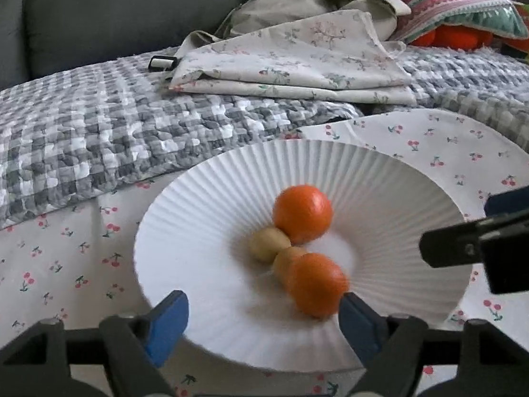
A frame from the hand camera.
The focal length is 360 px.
- the orange at <302, 211>_width: 40 mm
- 3D dist the white ribbed plate at <191, 244> to the orange at <302, 211>: 77 mm
